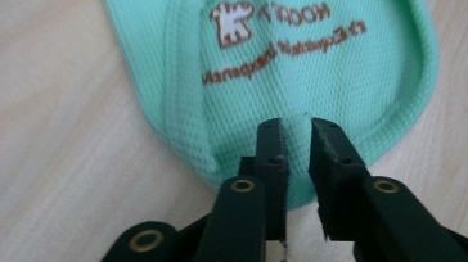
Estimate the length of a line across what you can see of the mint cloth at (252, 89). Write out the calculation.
Real span ≈ 13.2 cm
Endpoints: (135, 89), (432, 89)
Span in the image = 432 − 135 = 297 px
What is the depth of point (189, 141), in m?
0.09
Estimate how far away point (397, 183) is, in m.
0.07
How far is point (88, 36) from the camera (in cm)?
12.0
